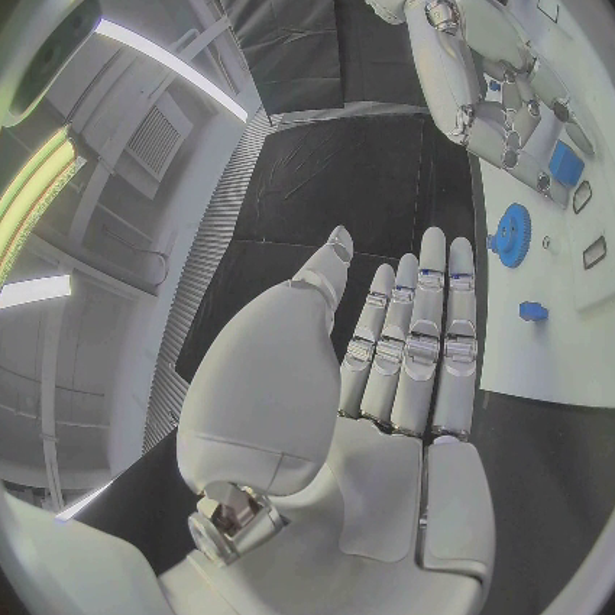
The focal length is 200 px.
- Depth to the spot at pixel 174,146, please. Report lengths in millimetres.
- Approx. 1654 millimeters
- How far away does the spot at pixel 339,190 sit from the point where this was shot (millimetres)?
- Approx. 877 millimeters
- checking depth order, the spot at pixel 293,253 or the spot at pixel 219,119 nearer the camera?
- The spot at pixel 293,253
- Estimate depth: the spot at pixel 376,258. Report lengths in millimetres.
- Approx. 734 millimeters
